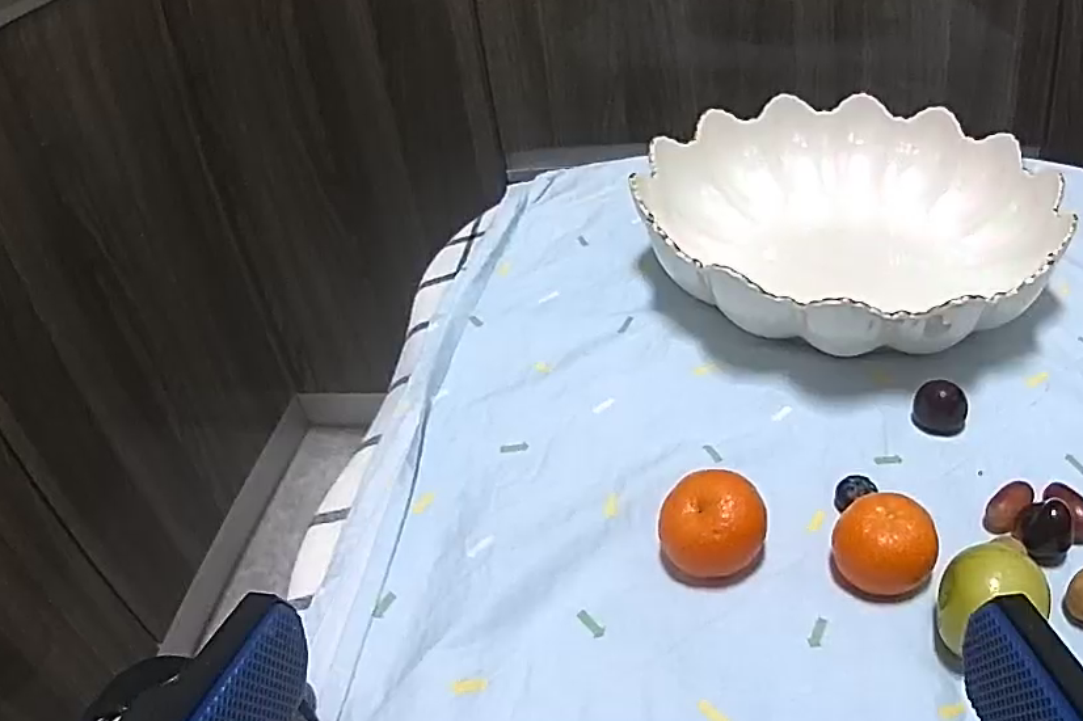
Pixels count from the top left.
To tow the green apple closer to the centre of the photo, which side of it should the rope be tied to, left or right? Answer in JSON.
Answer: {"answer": "left"}
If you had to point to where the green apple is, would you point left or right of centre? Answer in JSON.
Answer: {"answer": "right"}
